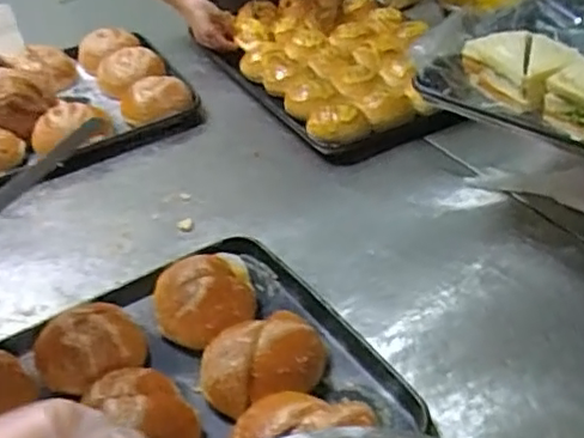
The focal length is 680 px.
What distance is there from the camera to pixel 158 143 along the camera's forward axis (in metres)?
1.201

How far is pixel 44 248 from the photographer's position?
1.016m

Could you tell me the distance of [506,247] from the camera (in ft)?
2.905

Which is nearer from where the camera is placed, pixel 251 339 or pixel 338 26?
pixel 251 339

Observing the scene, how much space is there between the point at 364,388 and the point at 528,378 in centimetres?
17.7

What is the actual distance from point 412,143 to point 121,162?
1.595 feet

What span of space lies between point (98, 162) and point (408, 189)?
532 mm

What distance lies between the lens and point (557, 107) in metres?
0.791

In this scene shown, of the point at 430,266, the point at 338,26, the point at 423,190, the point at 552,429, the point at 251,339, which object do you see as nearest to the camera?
the point at 552,429

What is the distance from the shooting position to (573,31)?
96.9 centimetres

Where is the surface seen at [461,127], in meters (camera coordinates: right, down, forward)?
(0.267, -0.144, 1.071)

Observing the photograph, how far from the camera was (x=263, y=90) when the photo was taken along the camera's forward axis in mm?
1245

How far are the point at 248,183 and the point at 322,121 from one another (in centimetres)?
15.7

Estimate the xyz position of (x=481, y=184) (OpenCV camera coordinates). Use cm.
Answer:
(27.8, -5.0, 99.4)

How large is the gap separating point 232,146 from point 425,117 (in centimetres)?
32.5

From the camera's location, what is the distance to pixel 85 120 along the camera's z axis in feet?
3.932

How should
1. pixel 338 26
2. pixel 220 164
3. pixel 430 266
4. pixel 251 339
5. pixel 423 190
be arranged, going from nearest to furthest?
pixel 251 339 < pixel 430 266 < pixel 423 190 < pixel 220 164 < pixel 338 26

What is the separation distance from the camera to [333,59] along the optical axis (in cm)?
126.8

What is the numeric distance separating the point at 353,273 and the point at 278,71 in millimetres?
518

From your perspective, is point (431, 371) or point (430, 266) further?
point (430, 266)

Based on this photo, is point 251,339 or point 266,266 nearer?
point 251,339

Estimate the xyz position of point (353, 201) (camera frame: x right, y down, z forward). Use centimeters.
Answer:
(9.1, -2.6, 101.2)

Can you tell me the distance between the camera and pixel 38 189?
3.677 ft
